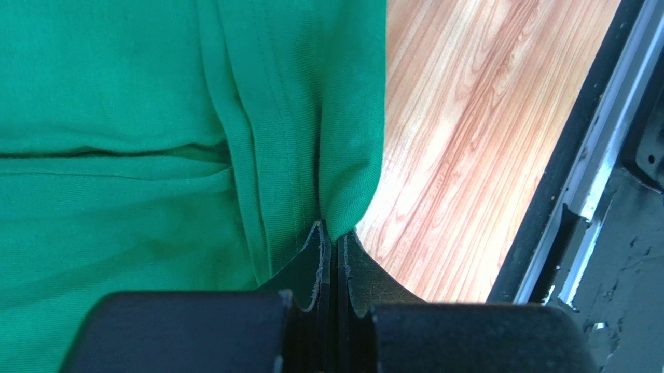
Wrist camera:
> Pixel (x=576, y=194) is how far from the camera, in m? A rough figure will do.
0.23 m
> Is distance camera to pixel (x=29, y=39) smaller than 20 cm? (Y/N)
Y
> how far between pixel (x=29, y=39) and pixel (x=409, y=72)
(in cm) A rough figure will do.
17 cm
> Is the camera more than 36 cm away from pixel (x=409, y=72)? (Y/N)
N
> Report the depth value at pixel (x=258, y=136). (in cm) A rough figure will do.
15 cm
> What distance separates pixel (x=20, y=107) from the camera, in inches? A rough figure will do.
5 in
